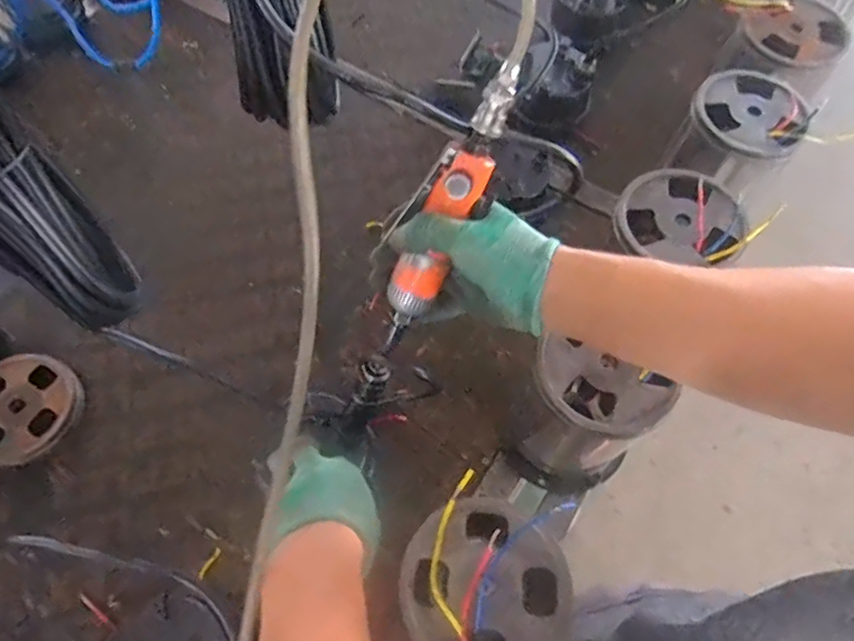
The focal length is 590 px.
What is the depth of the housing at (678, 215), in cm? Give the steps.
Opposite edges: (611, 218), (747, 219)
Physical size parallel to the image plane ≈ 12.7 cm
Size in the image = √((747 − 611)² + (219 − 218)²) = 136 px
Distance = focal length × physical size / size in the image = 590 × 12.7 / 136 = 55.1 cm
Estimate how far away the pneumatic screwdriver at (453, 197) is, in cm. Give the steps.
Opposite edges: (500, 72), (385, 355)
Physical size parallel to the image plane ≈ 23.3 cm
Size in the image = √((500 − 385)² + (355 − 72)²) = 305 px
Distance = focal length × physical size / size in the image = 590 × 23.3 / 305 = 45.1 cm
